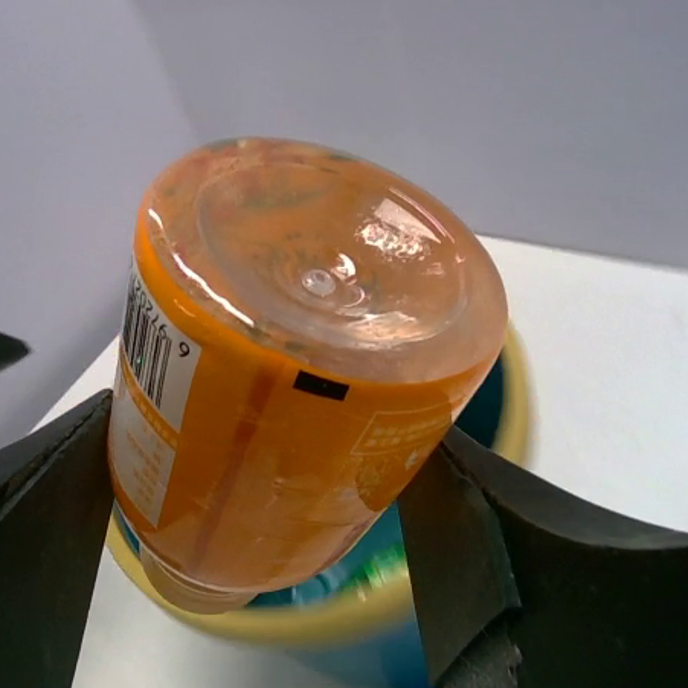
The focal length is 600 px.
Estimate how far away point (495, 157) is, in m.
0.66
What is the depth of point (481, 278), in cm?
9.7
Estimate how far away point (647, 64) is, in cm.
49.8
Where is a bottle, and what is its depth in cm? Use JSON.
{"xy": [284, 376], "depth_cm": 7.7}
